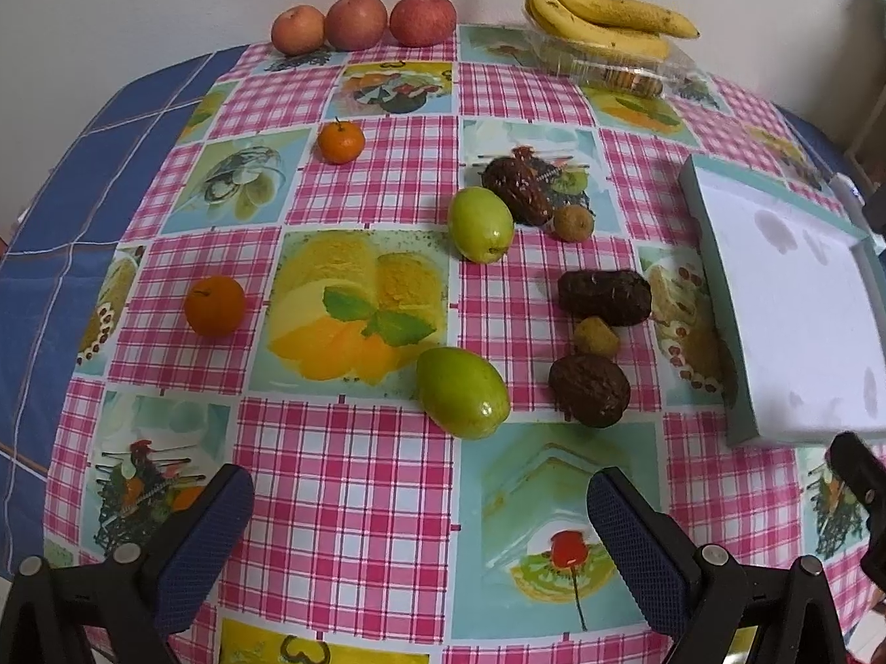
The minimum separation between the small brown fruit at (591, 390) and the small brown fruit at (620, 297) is 3 centimeters.
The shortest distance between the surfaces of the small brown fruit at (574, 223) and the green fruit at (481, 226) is 3 centimeters.
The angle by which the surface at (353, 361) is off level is 0 deg.
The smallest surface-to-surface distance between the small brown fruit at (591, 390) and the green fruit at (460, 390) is 3 centimeters.
